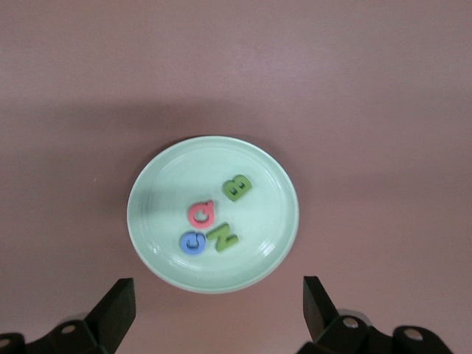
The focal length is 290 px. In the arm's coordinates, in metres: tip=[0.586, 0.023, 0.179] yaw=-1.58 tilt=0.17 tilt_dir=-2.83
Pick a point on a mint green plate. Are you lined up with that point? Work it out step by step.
Mint green plate: at (187, 175)
Going straight down, the gripper lands at: (218, 186)
Gap right in the picture: about -0.036 m
Gap up in the picture: about 0.016 m
Picture right, in the arm's axes = (cos(yaw), sin(yaw)) = (cos(-1.58), sin(-1.58)) = (-0.009, -1.000)
Picture up, in the arm's axes = (-sin(yaw), cos(yaw)) = (1.000, -0.009)
Move = gap right * picture right + gap up * picture up = -0.036 * (-0.009, -1.000) + 0.016 * (1.000, -0.009) = (0.016, 0.036) m
Target = tip + move = (0.586, 0.023) + (0.016, 0.036) = (0.602, 0.059) m
Distance to move = sqrt(0.016^2 + 0.036^2) = 0.039 m
Lined up (within 0.02 m)? 0.039 >= 0.02, so no
